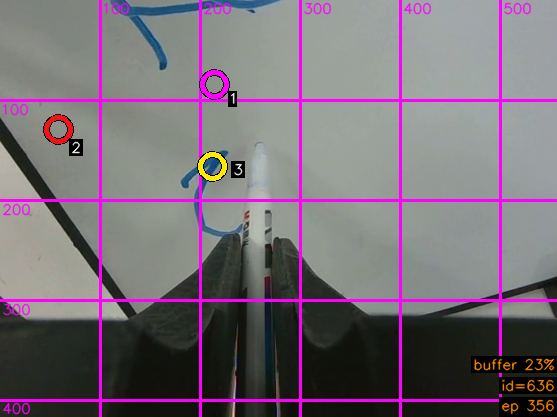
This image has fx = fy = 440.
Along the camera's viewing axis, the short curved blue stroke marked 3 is 19.8 centimeters out.
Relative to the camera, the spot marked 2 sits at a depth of 17.6 centimeters.
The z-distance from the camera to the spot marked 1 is 17.6 centimeters.
